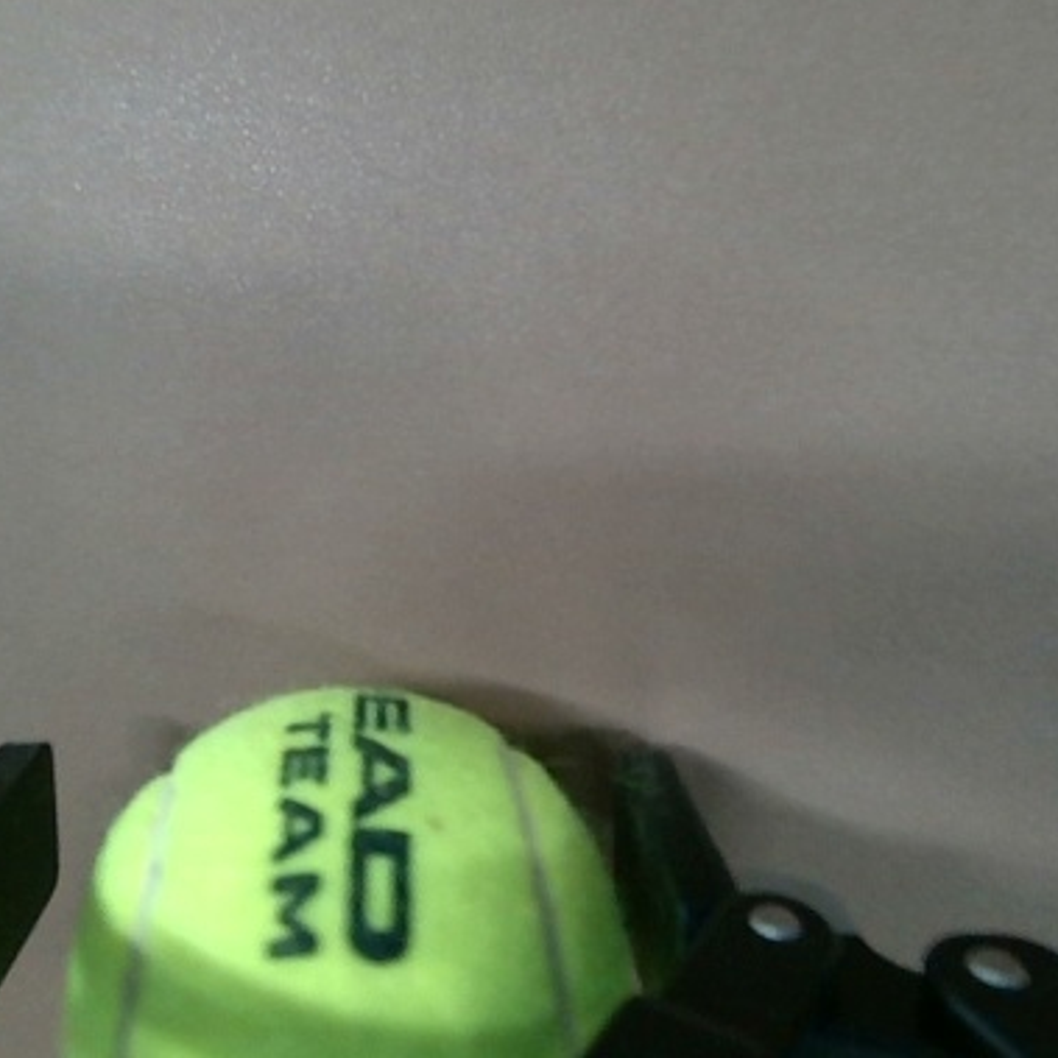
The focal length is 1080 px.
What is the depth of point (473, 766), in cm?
12.6
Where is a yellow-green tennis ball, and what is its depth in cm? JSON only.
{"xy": [347, 877], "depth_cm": 11.0}
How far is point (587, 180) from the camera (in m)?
0.147
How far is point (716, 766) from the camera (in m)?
0.146
